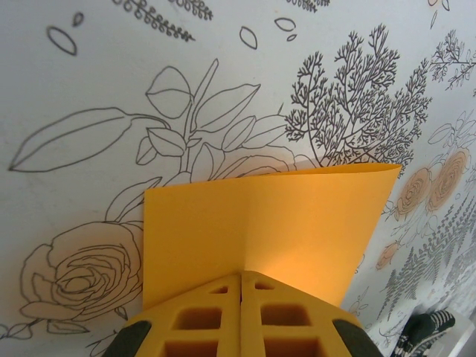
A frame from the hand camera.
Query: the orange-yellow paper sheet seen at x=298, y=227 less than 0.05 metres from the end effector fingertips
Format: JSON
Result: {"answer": true}
